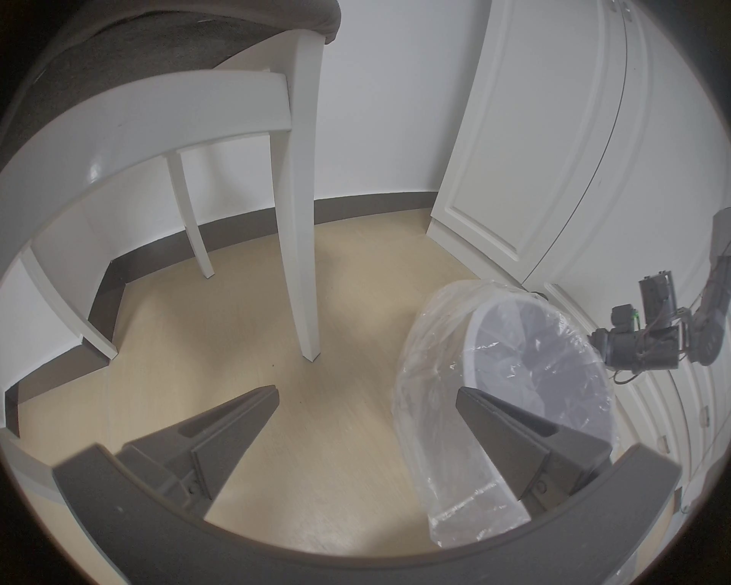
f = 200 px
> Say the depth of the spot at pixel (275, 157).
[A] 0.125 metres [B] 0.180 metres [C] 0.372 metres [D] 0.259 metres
A
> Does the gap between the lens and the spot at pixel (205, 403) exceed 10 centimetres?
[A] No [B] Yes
B
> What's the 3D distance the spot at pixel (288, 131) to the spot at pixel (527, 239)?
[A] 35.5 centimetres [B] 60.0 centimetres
B
